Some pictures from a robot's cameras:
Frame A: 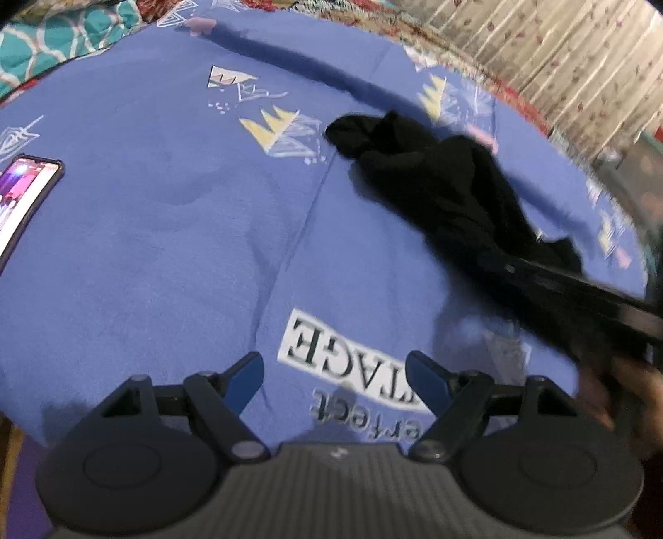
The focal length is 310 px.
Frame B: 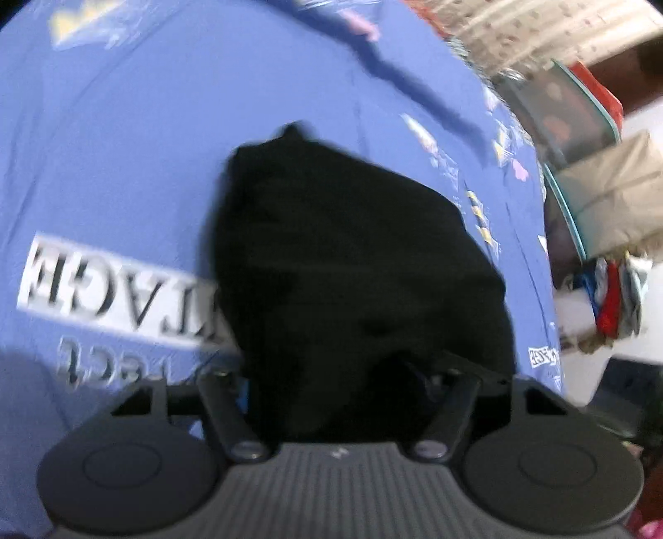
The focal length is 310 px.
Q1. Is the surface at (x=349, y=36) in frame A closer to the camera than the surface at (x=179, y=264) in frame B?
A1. no

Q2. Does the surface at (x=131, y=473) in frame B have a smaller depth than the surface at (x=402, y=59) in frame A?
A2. yes

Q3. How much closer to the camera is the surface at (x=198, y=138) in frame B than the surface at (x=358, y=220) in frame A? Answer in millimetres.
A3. 105 millimeters

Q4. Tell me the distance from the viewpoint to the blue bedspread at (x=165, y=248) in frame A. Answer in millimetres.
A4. ~185 millimeters

